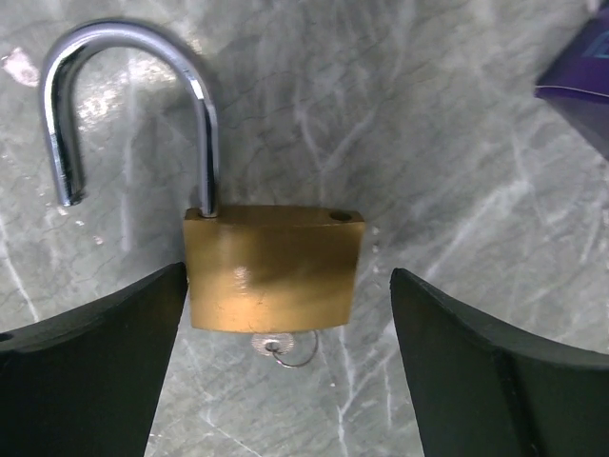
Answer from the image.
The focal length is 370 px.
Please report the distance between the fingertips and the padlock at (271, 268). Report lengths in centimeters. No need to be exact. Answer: 1 cm
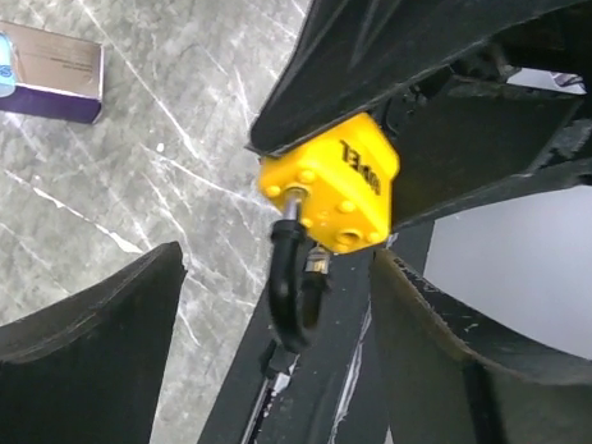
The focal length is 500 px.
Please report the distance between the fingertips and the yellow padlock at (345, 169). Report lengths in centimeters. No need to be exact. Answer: 3 cm
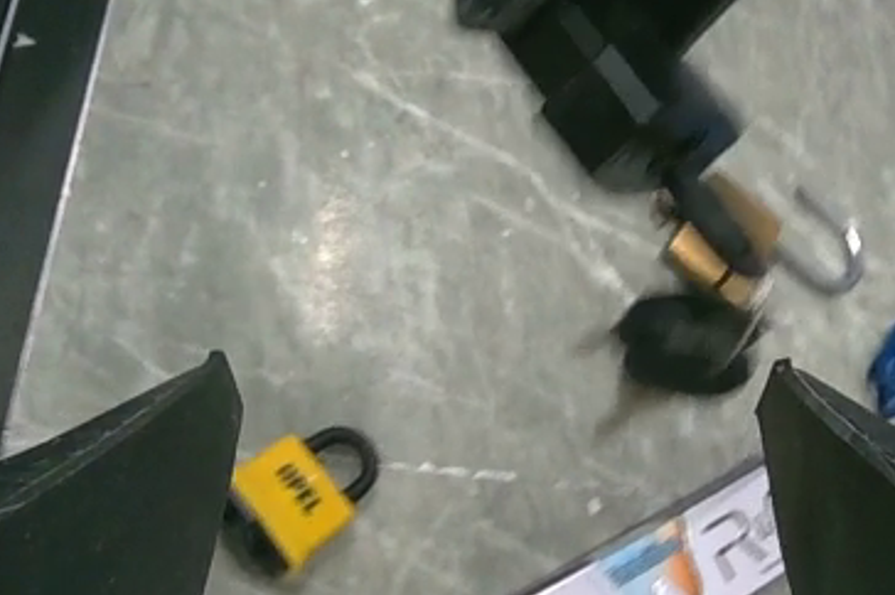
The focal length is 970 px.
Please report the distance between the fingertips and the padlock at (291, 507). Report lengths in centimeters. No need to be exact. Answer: 25 cm
